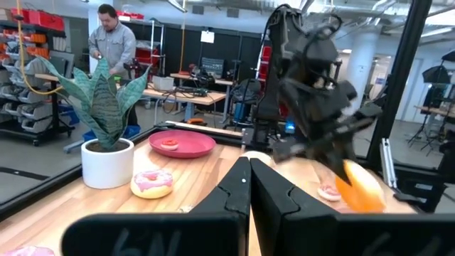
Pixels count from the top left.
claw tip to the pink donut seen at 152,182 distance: 37.0 centimetres.
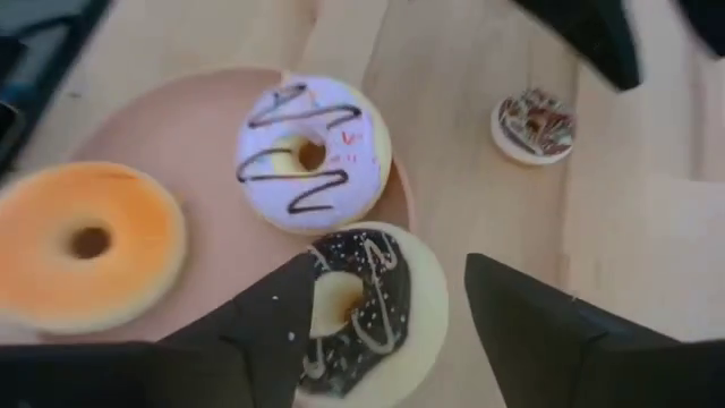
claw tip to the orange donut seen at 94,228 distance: 15.5 centimetres.
